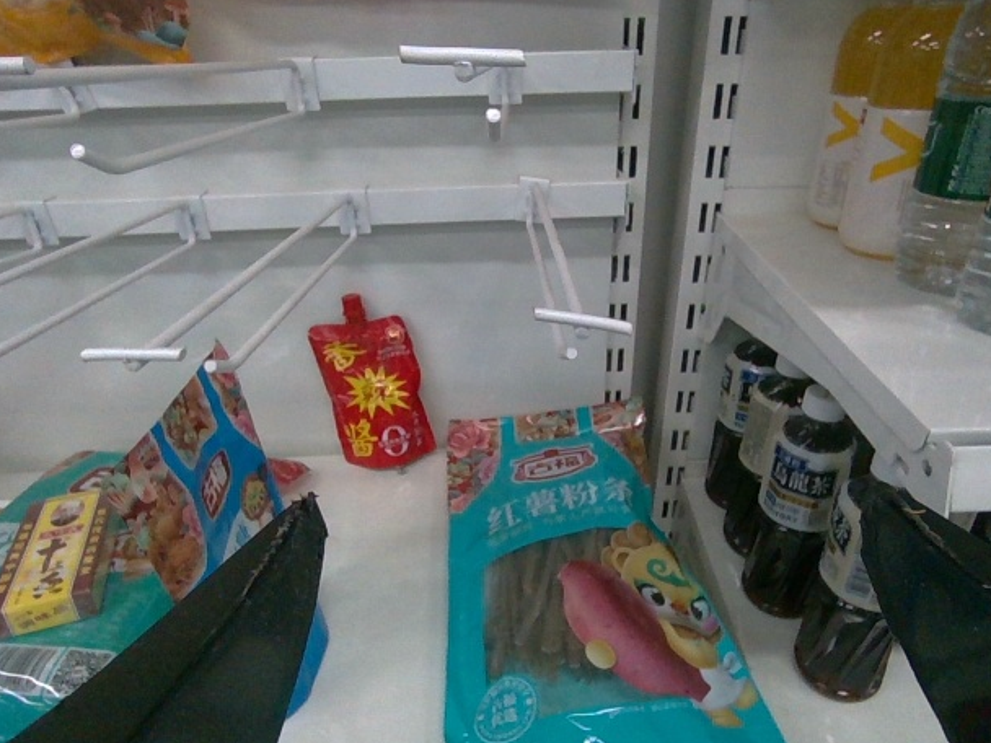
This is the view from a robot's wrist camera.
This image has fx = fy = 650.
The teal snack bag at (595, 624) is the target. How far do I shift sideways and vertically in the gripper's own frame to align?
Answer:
right by 3.6cm; down by 29.0cm
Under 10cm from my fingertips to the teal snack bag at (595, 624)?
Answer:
no
